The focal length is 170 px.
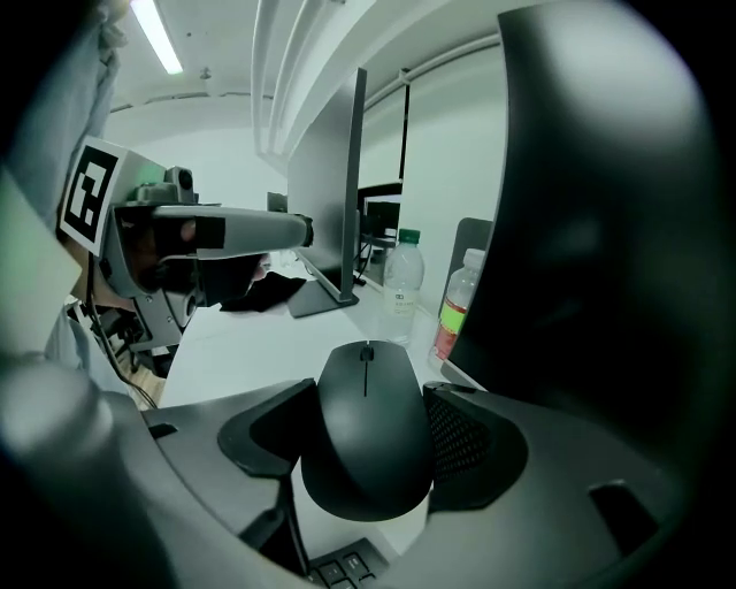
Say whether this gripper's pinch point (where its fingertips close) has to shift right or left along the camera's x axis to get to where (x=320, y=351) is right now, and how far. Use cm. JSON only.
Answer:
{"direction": "left", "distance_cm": 8.2}

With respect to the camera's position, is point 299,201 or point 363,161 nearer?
point 299,201

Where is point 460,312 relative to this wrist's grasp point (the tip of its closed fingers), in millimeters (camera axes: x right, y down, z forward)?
(126, -31, 103)

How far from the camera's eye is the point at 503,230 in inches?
3.42

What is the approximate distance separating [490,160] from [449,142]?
19.0cm

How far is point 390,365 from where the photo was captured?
99 millimetres

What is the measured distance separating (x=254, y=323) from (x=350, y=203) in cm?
34.2

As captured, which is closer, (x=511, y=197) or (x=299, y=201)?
(x=511, y=197)

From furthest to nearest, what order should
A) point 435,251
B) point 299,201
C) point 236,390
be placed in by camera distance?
point 435,251, point 299,201, point 236,390

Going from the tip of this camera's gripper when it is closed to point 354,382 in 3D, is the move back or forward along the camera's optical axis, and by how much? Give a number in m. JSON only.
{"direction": "back", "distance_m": 0.019}

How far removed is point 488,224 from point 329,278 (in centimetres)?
28.3

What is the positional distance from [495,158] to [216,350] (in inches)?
34.31

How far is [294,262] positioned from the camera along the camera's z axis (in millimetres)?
786

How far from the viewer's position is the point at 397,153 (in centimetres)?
70.7

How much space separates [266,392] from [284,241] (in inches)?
3.72

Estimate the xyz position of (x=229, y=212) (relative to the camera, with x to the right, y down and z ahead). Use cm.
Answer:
(-8.2, -4.9, 8.1)

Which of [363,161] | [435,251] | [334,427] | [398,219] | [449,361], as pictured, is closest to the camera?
[334,427]

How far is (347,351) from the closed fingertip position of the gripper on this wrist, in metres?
0.018

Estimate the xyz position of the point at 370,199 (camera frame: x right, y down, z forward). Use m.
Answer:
(0.013, -0.596, 1.002)

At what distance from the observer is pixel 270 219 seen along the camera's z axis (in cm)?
9.9

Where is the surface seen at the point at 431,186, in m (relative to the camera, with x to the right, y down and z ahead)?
(0.249, -0.429, 0.601)

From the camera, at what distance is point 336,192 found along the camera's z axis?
209 mm

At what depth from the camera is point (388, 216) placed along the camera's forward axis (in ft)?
2.908

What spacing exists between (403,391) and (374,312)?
35.6 cm

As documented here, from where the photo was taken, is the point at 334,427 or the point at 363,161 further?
the point at 363,161

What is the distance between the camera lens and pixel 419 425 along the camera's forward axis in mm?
69

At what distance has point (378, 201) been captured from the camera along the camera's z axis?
93.6 cm
